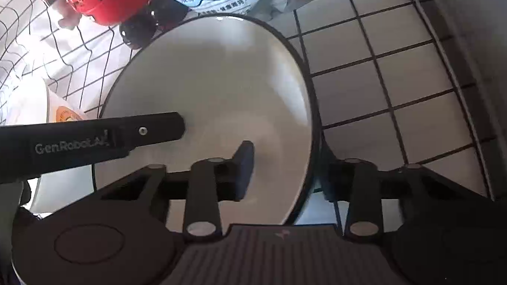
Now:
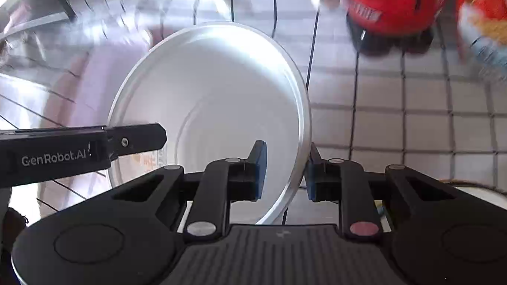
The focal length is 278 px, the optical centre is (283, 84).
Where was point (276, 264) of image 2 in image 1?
on the gripper
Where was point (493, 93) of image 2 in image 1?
hidden
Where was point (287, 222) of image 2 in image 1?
hidden
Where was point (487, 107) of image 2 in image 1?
hidden
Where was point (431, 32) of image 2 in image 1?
out of view
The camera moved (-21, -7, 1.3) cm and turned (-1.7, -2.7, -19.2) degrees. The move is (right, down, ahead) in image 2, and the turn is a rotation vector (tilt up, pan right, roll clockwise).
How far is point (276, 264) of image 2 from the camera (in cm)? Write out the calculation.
Same point in image 1: it moves with the camera, so can't triangulate
Depth by eye ≈ 4.6 cm
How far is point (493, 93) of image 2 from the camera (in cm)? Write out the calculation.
Same point in image 1: hidden, so can't triangulate
Depth by eye ≈ 21.8 cm
